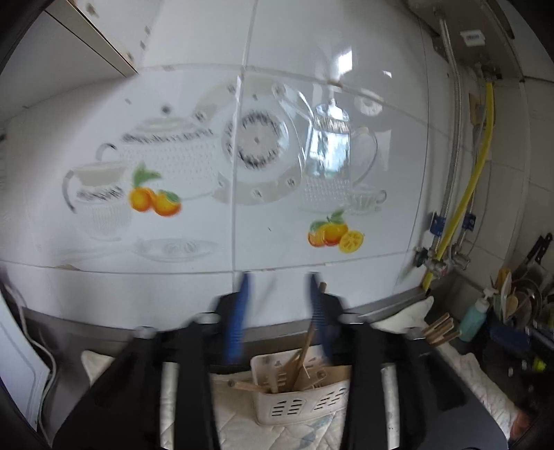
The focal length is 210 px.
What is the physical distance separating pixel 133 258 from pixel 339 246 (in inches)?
11.28

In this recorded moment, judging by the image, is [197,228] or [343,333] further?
[197,228]

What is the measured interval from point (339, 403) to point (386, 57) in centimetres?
54.3

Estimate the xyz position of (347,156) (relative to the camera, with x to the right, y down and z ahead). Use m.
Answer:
(0.091, -0.090, 0.264)

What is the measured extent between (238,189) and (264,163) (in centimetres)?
4.2

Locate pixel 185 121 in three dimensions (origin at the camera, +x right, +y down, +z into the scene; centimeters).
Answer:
(-10.0, -10.9, 19.3)

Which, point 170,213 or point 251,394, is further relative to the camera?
point 251,394

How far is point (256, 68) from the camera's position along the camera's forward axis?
19.4cm

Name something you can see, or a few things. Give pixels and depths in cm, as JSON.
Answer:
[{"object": "slotted utensil basket", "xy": [298, 405], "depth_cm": 19.8}, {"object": "counter", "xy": [398, 305], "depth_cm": 38.9}]

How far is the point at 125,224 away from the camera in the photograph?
8.11 inches

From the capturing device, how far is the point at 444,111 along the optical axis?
295 millimetres

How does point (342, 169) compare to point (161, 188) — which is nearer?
point (161, 188)

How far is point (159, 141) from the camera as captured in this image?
0.627 ft

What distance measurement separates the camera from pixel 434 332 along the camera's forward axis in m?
0.202

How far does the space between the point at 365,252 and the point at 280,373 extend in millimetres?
229

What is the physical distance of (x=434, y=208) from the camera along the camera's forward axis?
1.178 ft

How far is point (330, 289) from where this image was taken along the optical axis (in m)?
0.331

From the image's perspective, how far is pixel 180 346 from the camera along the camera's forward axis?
6.1 cm
